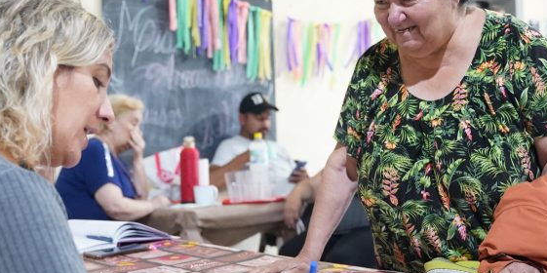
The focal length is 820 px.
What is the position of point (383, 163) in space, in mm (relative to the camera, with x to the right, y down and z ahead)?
(251, 61, 1859)

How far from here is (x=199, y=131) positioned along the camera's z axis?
4933 mm

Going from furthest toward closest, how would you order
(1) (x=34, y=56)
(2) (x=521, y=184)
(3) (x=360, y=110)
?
(3) (x=360, y=110) → (2) (x=521, y=184) → (1) (x=34, y=56)

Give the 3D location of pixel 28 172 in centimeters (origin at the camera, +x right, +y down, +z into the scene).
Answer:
(-31, 4, 103)

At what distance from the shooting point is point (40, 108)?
3.55 ft

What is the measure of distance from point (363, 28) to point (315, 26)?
0.48m

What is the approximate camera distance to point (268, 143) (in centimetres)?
493

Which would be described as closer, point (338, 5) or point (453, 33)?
point (453, 33)

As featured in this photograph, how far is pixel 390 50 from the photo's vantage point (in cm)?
204

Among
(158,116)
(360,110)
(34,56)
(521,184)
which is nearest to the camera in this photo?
(34,56)

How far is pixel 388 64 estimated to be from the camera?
200 cm

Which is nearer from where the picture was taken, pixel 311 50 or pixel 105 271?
pixel 105 271

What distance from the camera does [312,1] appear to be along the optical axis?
18.1ft

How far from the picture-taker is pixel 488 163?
1.75 metres

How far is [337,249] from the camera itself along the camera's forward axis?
3257 mm

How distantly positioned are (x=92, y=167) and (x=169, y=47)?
136 centimetres

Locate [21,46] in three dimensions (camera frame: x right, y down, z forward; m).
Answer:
(-0.33, -0.12, 1.08)

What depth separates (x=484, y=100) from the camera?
1787 millimetres

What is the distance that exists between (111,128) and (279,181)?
988 mm

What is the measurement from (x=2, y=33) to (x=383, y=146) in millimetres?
997

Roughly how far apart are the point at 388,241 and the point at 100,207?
6.69 feet

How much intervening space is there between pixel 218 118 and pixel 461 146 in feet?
11.0

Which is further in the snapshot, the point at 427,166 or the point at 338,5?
the point at 338,5
